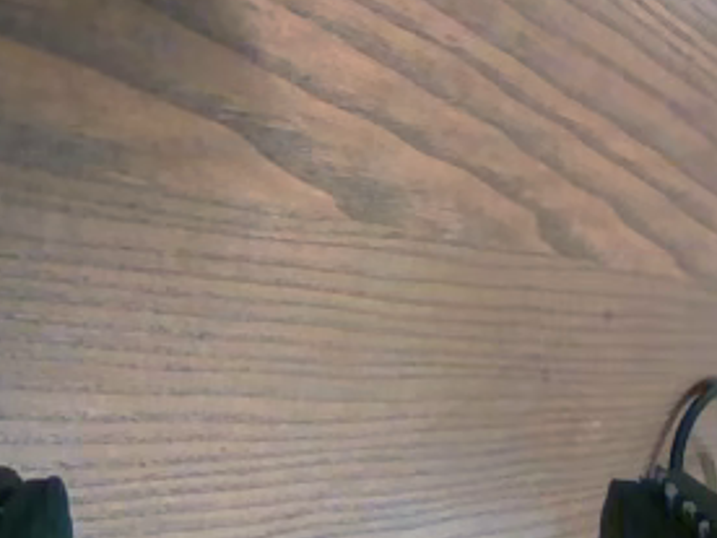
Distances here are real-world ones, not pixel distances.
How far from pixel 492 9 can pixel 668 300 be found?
145mm

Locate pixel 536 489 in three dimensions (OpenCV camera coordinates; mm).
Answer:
(54, 67, 265)

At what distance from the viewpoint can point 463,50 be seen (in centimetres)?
21.8

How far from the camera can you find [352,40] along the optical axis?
7.49 inches

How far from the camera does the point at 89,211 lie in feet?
0.493

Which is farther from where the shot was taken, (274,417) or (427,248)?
(427,248)

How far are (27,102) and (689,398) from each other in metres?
0.282

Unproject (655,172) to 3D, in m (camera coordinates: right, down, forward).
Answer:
(0.105, -0.034, 0.298)

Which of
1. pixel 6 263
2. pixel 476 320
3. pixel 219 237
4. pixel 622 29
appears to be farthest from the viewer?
pixel 622 29

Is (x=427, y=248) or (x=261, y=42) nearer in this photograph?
(x=261, y=42)

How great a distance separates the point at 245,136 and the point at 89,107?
1.37 inches

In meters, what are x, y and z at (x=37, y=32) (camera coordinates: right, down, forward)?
(-0.055, -0.040, 0.140)

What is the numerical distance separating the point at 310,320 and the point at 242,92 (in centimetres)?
5.3

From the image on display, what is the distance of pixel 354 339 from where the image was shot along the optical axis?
0.660ft

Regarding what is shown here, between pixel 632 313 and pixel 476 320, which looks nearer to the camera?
pixel 476 320

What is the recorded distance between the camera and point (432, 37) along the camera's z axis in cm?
20.9

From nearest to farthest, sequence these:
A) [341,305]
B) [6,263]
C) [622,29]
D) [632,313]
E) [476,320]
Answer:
[6,263] → [341,305] → [476,320] → [622,29] → [632,313]

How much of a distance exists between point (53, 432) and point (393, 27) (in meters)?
0.118

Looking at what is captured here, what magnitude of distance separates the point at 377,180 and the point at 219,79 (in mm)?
50

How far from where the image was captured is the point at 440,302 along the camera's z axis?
223 millimetres

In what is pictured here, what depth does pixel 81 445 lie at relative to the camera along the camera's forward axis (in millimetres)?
155

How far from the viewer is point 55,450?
0.151 meters

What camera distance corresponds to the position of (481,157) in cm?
22.8
